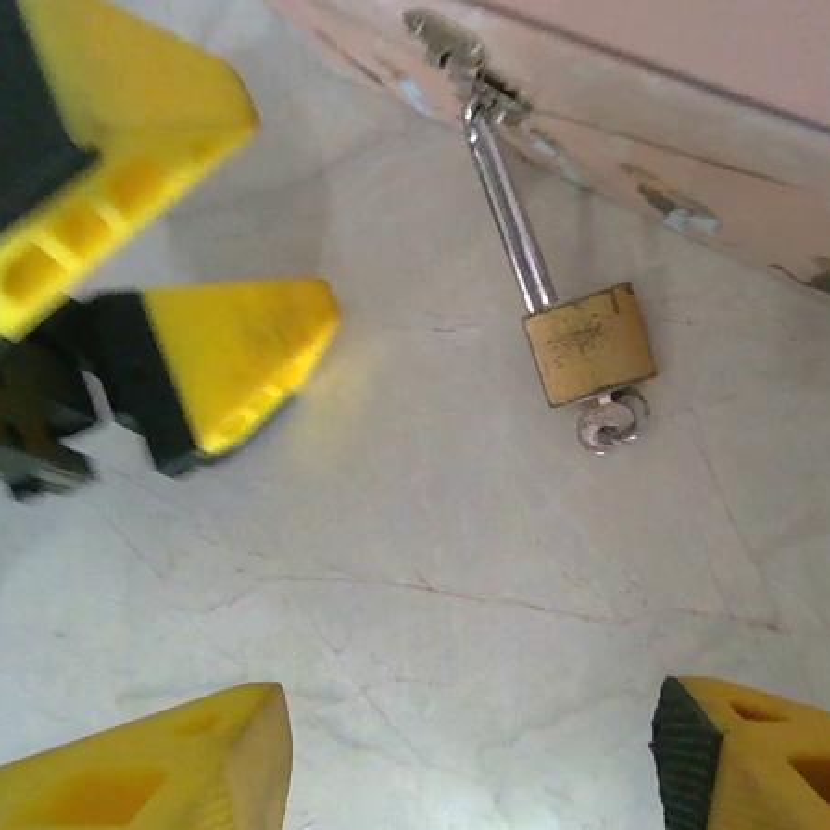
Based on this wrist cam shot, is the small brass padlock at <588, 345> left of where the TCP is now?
No.

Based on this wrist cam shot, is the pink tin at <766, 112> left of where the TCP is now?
No.

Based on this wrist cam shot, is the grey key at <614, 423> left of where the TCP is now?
No.

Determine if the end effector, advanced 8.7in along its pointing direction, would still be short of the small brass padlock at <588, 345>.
No.

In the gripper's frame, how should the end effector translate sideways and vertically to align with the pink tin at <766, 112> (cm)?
Right 4.4cm and up 7.0cm.

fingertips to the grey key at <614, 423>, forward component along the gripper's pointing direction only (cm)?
Approximately 11.5cm.

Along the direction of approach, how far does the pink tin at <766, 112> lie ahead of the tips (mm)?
Approximately 52mm.

